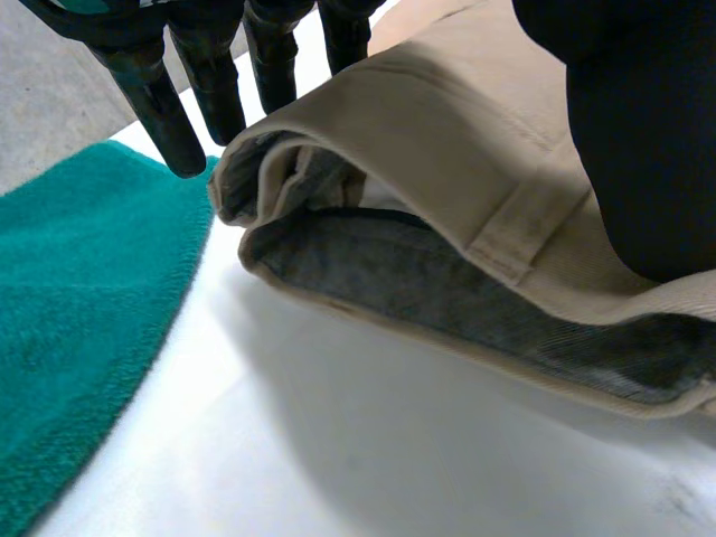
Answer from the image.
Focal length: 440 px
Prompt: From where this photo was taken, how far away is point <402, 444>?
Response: 6.1 in

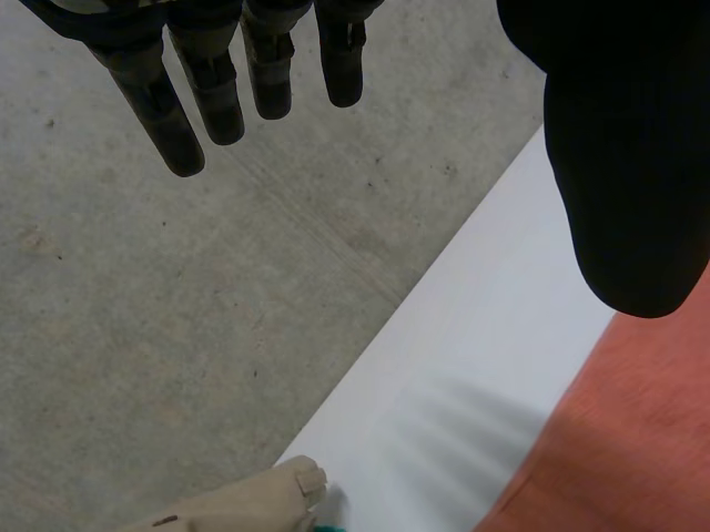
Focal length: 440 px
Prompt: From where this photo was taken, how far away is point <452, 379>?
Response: 15.9 in

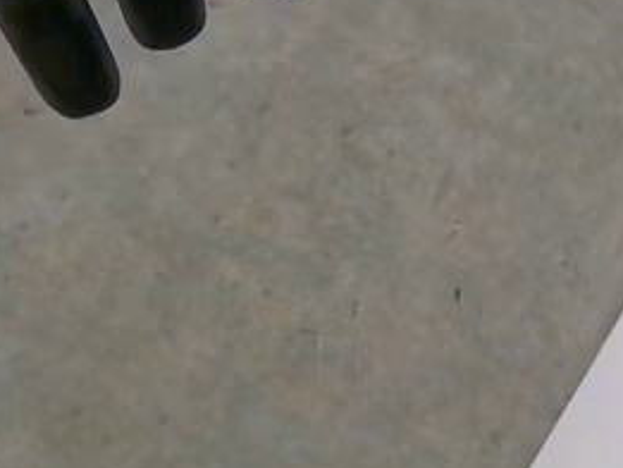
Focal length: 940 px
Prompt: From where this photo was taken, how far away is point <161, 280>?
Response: 23.1 in

